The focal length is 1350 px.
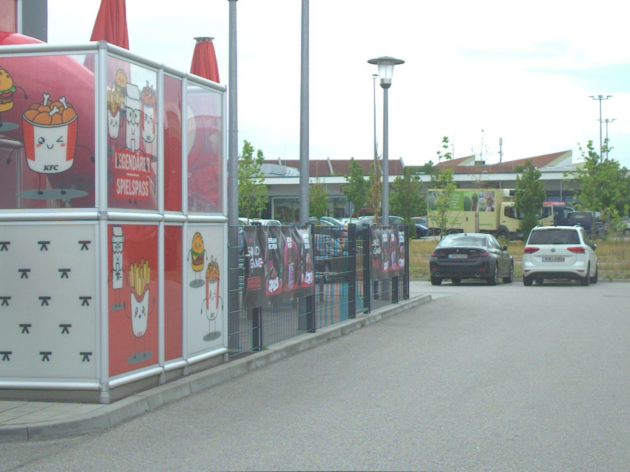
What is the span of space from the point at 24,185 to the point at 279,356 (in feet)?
11.5

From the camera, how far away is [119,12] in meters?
16.8

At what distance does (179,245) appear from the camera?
1093 centimetres

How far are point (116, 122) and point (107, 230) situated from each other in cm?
79

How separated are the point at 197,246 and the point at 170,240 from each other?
0.75 m

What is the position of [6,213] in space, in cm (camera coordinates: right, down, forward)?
(-244, -18, 1063)

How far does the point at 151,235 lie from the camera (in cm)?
1028

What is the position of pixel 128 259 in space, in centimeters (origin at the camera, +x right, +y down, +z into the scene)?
(-136, 17, 987)

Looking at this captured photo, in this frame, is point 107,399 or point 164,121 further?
point 164,121

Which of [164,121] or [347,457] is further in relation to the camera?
[164,121]

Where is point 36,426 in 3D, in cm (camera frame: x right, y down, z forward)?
(-179, 122, 869)

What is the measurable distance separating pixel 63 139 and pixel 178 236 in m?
1.60

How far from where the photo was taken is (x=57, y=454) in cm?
825

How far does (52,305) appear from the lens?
9678mm

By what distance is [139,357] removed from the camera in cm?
1005

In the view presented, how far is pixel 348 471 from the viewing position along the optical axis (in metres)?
7.93

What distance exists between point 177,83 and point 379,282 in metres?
8.84

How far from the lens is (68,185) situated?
34.4 ft

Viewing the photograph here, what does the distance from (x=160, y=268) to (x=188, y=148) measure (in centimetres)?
119

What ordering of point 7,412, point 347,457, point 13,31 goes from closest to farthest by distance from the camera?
point 347,457 < point 7,412 < point 13,31

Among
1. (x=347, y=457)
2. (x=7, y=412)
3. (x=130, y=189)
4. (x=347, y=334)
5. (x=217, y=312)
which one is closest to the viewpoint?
(x=347, y=457)

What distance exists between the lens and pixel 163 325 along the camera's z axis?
10.6 m

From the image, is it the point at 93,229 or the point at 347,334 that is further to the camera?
the point at 347,334
